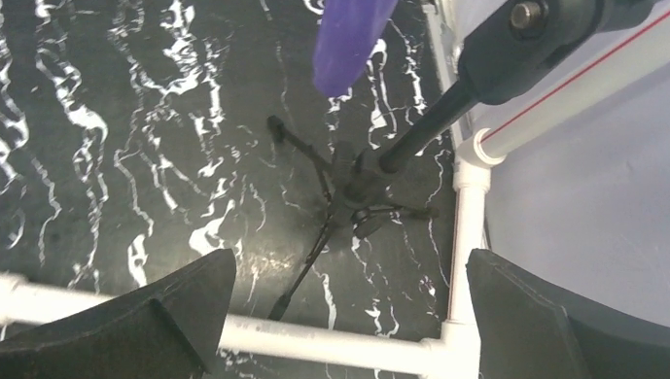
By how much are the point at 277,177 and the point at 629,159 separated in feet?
0.861

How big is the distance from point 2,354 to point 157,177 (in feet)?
1.012

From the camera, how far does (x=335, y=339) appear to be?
0.323 meters

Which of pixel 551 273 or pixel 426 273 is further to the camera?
pixel 426 273

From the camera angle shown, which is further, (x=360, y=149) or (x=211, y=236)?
(x=360, y=149)

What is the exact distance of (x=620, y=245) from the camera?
0.273 m

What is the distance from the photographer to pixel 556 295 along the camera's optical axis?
0.092 m

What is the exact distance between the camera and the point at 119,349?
0.084m

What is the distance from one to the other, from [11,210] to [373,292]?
28.7cm

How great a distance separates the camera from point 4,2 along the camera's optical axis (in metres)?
0.356

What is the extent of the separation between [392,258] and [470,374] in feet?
0.374

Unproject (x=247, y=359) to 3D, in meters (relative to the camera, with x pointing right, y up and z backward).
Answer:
(-0.069, -0.134, -0.331)

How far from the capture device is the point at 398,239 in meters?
0.378

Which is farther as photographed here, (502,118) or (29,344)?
(502,118)

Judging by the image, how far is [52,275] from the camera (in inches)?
12.49

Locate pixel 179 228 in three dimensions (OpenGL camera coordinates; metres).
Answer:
(-0.124, -0.032, -0.343)

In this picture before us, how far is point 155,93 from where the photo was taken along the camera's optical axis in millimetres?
364

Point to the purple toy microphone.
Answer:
(355, 16)
